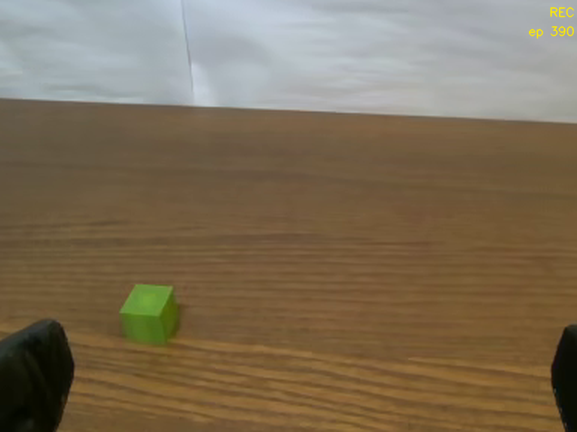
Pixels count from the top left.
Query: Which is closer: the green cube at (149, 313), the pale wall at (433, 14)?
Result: the green cube
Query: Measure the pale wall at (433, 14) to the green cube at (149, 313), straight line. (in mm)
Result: roughly 447 mm
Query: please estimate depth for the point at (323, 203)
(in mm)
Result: roughly 454 mm
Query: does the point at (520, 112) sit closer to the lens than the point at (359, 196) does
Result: no
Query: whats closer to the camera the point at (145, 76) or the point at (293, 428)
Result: the point at (293, 428)
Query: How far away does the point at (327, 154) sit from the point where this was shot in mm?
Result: roughly 534 mm
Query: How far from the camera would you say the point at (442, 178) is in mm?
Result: roughly 487 mm
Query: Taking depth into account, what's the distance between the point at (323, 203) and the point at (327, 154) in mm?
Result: roughly 98 mm
